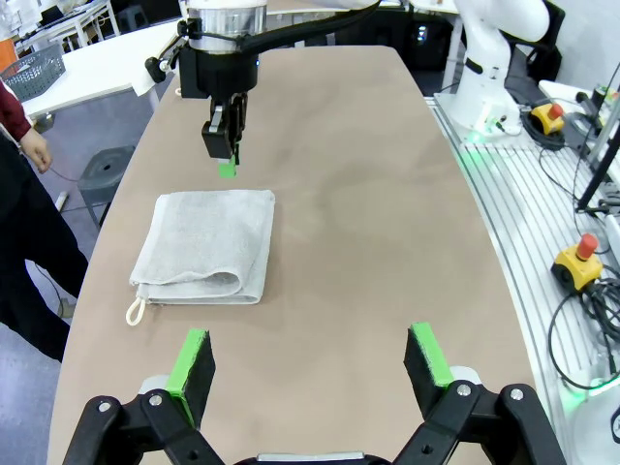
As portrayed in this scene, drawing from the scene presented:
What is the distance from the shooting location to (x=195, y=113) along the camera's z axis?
69.4 centimetres

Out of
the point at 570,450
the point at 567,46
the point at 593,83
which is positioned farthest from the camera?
the point at 567,46

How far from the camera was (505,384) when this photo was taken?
335mm

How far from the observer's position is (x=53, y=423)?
315 millimetres

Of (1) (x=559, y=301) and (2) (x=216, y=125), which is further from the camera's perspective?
(1) (x=559, y=301)

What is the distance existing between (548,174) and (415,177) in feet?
1.616

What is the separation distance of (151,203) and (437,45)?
2.070 m

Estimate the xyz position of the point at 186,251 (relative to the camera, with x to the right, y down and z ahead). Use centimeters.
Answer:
(-17.2, 1.8, 47.2)

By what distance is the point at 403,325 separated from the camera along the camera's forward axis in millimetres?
392

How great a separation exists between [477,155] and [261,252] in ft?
2.017

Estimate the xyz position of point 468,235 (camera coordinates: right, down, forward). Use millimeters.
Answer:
(226, -4, 465)

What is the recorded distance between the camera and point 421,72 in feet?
7.021

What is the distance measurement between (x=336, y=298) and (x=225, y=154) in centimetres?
22.0

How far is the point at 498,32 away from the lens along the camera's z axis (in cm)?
63.6

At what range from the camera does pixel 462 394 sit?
9.0 cm

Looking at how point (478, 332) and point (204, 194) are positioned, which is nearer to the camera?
point (478, 332)

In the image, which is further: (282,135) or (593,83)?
(593,83)

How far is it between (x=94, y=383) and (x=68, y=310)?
1.371 meters

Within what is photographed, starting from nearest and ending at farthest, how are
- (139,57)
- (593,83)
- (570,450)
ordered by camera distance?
(570,450) → (139,57) → (593,83)

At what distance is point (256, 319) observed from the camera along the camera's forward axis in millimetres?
406

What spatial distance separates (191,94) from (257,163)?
0.210 metres

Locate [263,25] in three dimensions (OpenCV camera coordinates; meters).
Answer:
(-0.051, -0.236, 0.338)

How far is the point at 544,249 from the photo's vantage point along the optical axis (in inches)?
24.08
